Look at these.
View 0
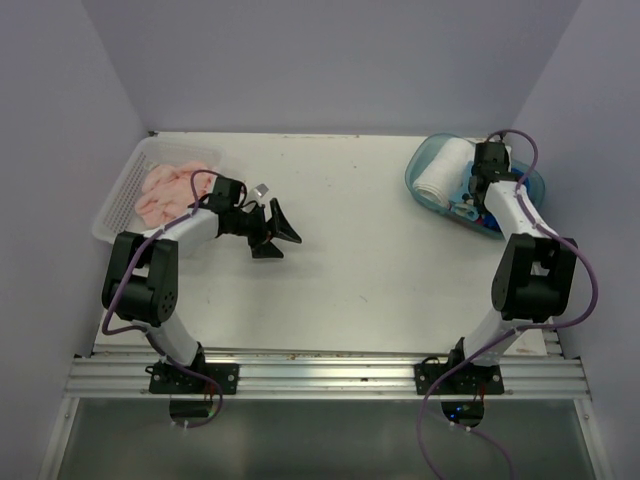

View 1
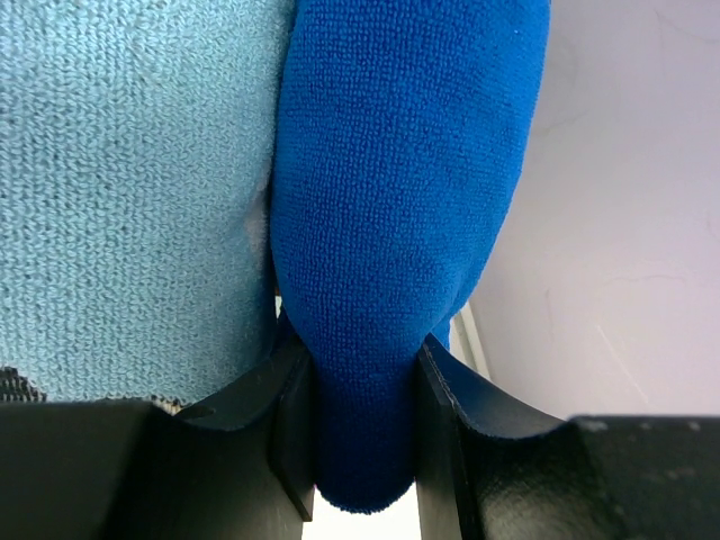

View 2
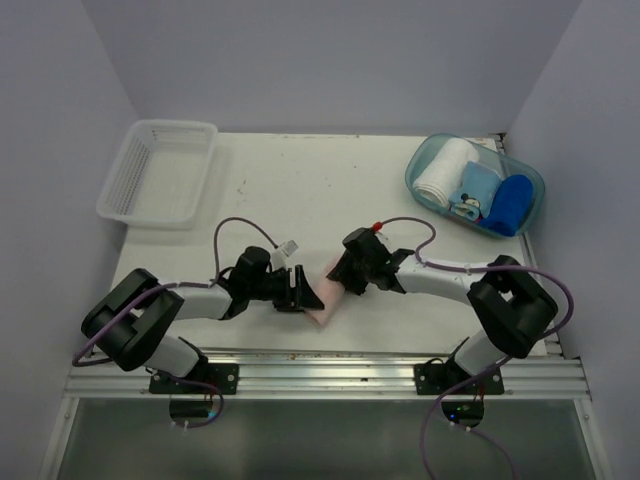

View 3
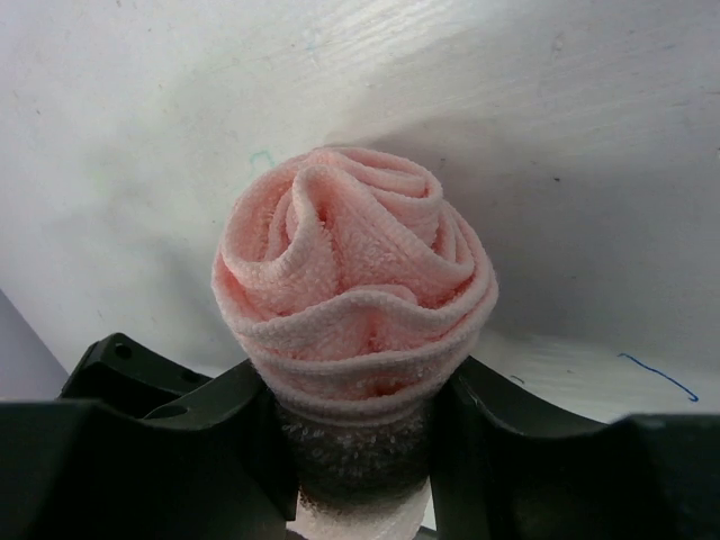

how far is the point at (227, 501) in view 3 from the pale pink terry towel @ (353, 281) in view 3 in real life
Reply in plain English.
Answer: They're about 0.05 m apart.
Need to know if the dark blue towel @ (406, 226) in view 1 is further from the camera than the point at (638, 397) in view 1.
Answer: No
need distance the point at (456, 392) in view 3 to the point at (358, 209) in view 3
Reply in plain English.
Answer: That's roughly 0.04 m.
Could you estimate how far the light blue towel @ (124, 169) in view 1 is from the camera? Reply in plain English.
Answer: That's 0.08 m.
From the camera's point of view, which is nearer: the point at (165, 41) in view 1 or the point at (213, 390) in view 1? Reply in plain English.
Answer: The point at (165, 41) in view 1 is the nearer one.
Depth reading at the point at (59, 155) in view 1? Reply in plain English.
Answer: 0.08 m.
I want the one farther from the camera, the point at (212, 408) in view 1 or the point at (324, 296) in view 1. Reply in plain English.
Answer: That's the point at (324, 296) in view 1.
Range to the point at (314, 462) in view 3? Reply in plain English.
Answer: Roughly 0.10 m from the viewpoint.
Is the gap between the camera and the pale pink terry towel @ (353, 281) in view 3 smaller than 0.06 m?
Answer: No
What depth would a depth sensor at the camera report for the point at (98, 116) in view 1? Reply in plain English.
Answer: Close to 0.08 m.
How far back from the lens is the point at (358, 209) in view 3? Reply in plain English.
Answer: It's 0.09 m away.
